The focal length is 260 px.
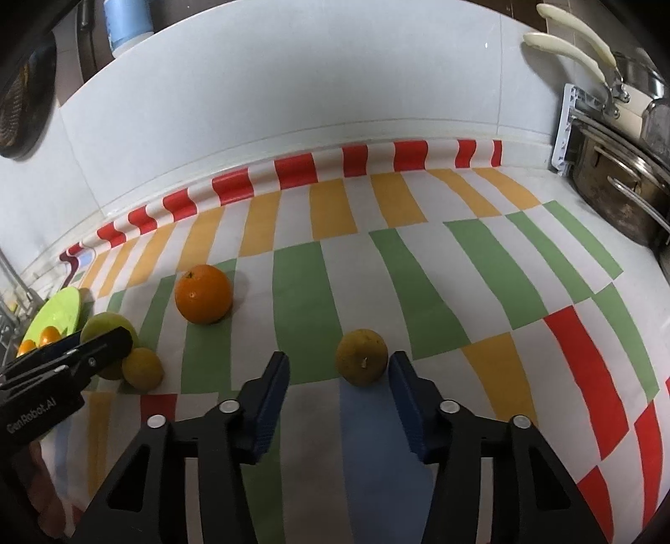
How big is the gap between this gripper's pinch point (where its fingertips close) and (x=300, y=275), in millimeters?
76

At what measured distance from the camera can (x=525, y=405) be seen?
10.1 centimetres

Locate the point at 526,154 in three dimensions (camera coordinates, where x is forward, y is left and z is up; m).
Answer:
(0.276, -0.287, 0.204)

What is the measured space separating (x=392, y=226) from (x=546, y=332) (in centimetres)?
14.7

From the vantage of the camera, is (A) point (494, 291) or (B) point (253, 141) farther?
(B) point (253, 141)

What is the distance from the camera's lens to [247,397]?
0.08 m

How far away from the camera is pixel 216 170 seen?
0.26 metres

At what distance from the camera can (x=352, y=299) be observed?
164mm

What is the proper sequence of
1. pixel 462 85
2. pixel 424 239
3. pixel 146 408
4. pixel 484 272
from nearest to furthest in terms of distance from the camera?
pixel 146 408 < pixel 484 272 < pixel 424 239 < pixel 462 85

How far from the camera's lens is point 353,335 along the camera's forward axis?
12.1 centimetres

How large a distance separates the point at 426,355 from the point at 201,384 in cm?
13.2

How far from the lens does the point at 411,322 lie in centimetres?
14.8

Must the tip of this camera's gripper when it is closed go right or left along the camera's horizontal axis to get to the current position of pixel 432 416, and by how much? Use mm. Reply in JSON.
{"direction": "right", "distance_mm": 29}

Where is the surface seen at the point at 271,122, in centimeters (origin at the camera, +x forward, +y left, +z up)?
(23.7, 7.5, 18.3)

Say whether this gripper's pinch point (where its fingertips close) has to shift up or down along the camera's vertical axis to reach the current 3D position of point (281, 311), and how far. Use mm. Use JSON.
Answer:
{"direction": "up", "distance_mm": 21}

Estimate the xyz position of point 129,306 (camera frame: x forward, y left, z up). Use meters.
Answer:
(0.184, 0.198, -0.018)

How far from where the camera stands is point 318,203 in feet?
0.81

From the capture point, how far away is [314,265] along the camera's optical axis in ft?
0.62

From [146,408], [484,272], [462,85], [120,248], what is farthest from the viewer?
[120,248]

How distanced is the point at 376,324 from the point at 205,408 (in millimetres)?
112

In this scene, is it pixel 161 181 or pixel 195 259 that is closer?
pixel 195 259

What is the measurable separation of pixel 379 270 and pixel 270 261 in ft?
0.28

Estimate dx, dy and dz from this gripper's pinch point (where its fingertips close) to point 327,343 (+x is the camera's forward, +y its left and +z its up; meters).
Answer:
(0.015, 0.008, 0.005)

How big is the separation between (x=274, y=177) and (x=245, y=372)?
21.3cm

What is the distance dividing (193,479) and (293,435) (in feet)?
0.21

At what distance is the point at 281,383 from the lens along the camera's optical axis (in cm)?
10.2
